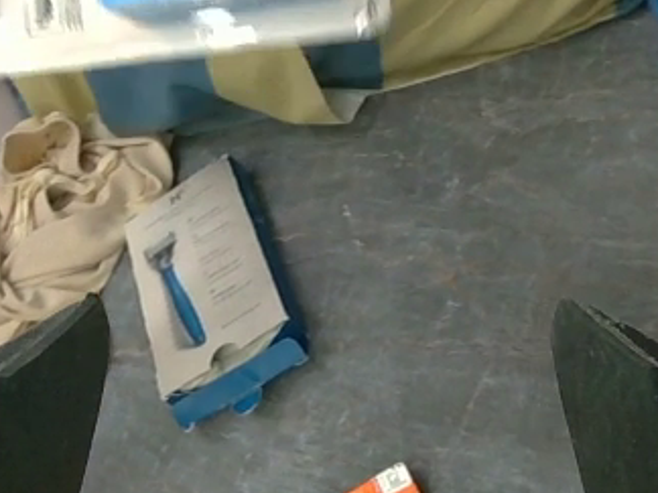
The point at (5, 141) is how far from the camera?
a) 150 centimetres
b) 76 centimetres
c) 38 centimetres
b
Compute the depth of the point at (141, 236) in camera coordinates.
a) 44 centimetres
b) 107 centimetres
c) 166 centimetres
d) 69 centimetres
d
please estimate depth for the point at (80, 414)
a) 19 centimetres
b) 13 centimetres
b
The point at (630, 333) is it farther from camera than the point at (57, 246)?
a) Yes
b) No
b
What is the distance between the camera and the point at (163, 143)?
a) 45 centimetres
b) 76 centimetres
b
